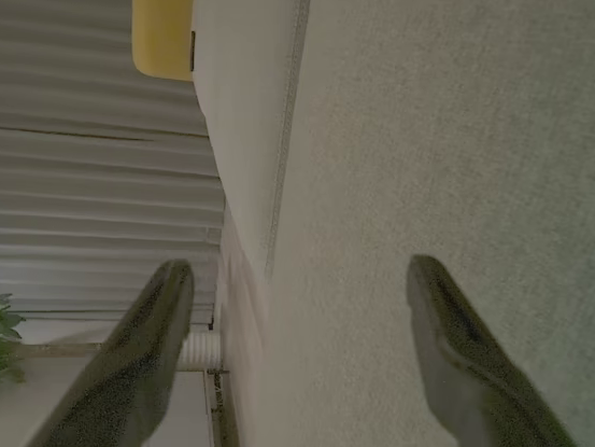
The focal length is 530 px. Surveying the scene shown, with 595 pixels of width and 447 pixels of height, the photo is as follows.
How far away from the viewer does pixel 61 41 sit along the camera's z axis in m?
3.522

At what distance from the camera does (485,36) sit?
16.6 centimetres

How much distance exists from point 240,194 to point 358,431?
608 mm

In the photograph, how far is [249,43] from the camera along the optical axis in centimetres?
77.8

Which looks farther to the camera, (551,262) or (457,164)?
(457,164)

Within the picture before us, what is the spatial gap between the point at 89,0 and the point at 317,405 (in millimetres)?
3798

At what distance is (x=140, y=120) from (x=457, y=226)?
3900 mm

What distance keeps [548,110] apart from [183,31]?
290.8 cm

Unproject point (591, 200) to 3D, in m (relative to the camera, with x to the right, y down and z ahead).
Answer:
(0.071, -0.005, 0.128)

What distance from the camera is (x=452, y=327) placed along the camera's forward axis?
8.7cm

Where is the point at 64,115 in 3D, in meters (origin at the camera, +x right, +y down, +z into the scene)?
(-1.636, -0.755, 3.701)

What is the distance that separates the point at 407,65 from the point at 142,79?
3797 millimetres

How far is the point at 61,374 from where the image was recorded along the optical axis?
143.92 inches

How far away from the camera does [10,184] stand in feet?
12.461

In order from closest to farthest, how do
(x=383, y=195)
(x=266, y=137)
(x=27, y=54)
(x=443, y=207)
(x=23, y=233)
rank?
(x=443, y=207) → (x=383, y=195) → (x=266, y=137) → (x=27, y=54) → (x=23, y=233)

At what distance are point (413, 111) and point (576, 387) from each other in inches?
4.54

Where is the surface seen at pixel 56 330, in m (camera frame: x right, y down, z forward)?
(-1.885, 0.833, 4.101)

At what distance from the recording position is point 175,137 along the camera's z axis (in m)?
3.909

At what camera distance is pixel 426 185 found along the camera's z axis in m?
0.194

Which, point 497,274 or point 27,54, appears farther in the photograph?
point 27,54

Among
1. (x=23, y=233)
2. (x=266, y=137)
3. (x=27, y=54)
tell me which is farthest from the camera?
(x=23, y=233)

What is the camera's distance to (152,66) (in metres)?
2.862

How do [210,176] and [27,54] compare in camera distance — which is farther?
[210,176]
